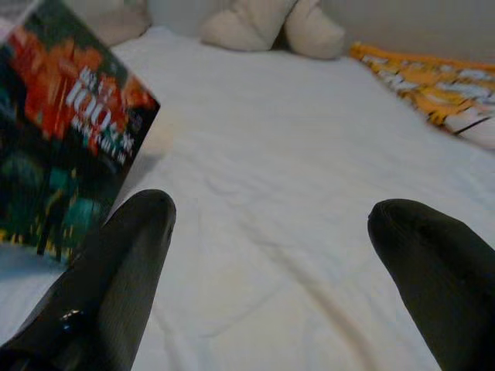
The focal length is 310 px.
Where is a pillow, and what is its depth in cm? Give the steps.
Position in the image: (313, 36)
Edge pixels: (285, 25), (344, 32)
Apparent size = √((344 - 285)² + (32 - 25)²) = 59 px
True size ≈ 18.5 cm
Distance = focal length · true size / apparent size = 310 · 18.5 / 59 = 97.2 cm
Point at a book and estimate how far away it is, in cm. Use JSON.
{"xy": [78, 115], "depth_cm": 27.4}
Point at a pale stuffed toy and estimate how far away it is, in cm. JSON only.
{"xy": [250, 26], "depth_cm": 95.7}
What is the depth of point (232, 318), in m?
0.232
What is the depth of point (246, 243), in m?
0.298
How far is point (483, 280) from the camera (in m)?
0.061
